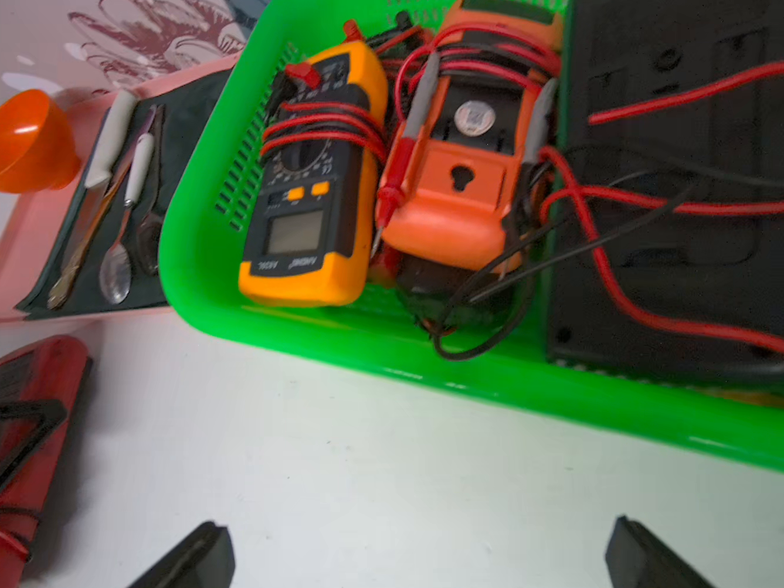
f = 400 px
### In the photo, do the fingertips sit to the right or to the left of the black-backed multimeter at (306, 254)?
Right.

### If the robot picked up the black-backed multimeter at (306, 254), would it need to carry it left or right to reach the orange multimeter at (462, 174)?
Right.

### Which vertical direction in the image should the gripper move in to line up with the orange multimeter at (462, 174)?
Up.

